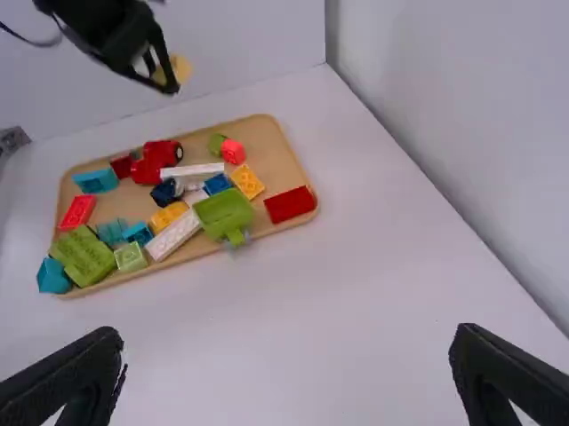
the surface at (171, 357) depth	15.2 inches
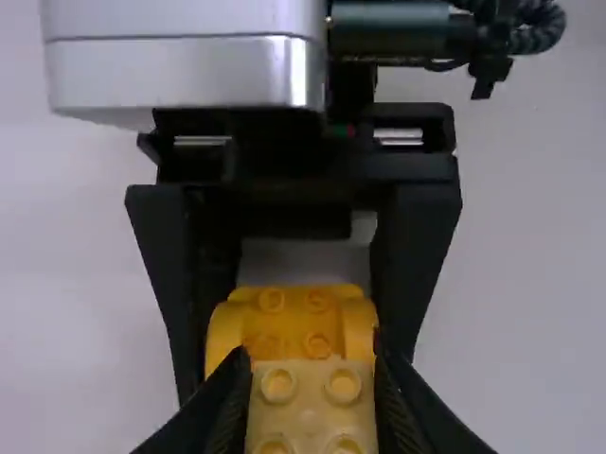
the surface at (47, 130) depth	8.6 inches
